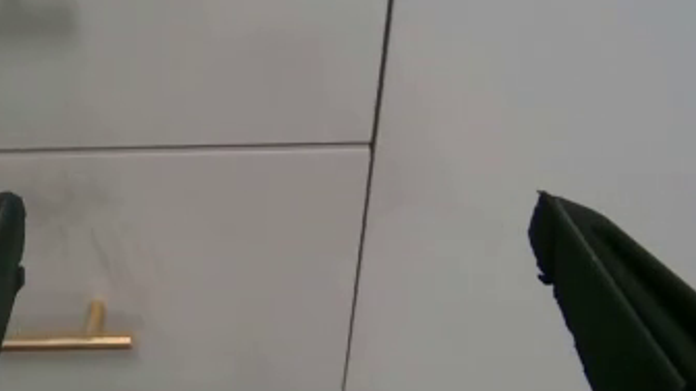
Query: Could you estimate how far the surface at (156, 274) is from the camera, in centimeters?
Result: 38.0 cm
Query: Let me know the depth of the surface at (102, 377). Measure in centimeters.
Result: 43.6 cm
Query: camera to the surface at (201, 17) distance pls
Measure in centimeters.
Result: 28.7 cm
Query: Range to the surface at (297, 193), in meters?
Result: 0.358 m
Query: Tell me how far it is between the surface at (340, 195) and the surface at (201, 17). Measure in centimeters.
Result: 12.3 cm
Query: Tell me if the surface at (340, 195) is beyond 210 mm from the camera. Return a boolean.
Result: True
